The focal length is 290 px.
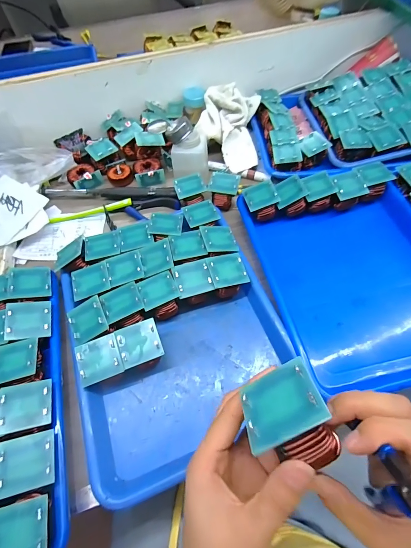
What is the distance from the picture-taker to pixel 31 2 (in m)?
1.421

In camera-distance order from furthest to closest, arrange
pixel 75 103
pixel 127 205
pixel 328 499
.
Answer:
pixel 75 103
pixel 127 205
pixel 328 499

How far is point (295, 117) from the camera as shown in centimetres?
62.1

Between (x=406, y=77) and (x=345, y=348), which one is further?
(x=406, y=77)

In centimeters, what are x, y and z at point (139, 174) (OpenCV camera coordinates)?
(-11.5, -17.3, 50.5)

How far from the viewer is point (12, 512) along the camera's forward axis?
248 mm

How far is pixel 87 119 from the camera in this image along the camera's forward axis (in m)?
0.562

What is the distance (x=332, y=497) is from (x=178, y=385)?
0.679ft

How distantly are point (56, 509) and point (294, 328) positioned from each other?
297 millimetres

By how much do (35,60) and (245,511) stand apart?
1.004 meters

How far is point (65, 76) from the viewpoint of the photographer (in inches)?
19.84

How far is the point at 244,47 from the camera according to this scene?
57.7 centimetres

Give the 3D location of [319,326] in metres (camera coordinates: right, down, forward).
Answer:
(0.144, 0.067, 0.367)

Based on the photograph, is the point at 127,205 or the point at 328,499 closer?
the point at 328,499

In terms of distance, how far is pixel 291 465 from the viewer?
0.152m

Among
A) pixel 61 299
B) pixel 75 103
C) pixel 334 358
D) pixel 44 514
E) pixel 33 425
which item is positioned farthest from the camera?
pixel 75 103

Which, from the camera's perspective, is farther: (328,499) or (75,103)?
(75,103)

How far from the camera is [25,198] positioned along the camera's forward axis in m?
0.465

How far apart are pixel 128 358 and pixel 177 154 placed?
12.63 inches

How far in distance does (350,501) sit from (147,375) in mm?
240

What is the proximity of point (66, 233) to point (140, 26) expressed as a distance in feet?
3.090

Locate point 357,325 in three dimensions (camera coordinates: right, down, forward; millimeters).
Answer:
(194, 66, 368)

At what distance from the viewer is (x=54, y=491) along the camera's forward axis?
272mm
